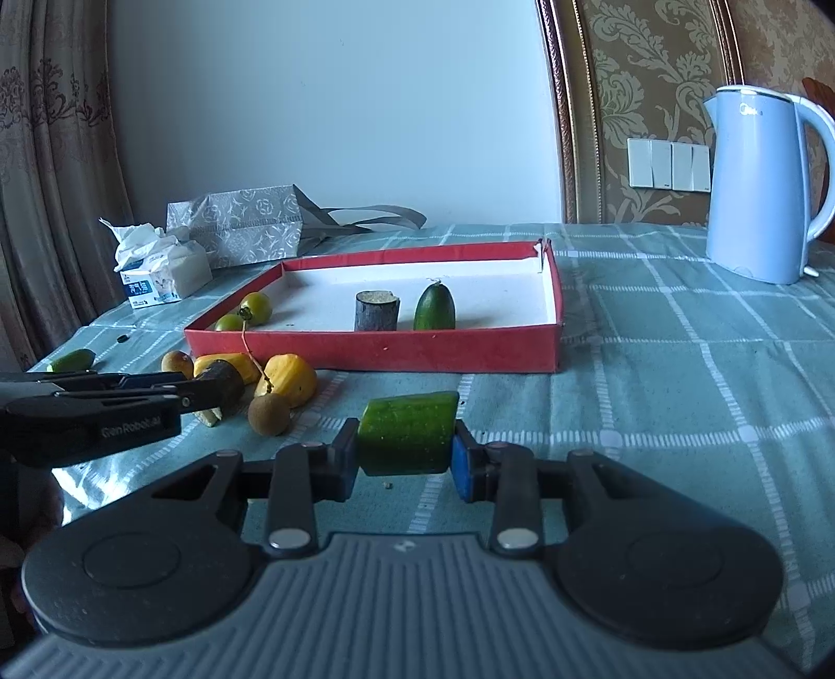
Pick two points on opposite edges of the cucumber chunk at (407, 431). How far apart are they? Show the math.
Physical size: about 2.8 cm
Endpoints: (406, 395), (409, 474)
Size in the image = sqrt((409 - 406)^2 + (474 - 395)^2) = 79 px
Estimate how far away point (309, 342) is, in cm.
27.2
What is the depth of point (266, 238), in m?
0.583
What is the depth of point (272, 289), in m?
0.446
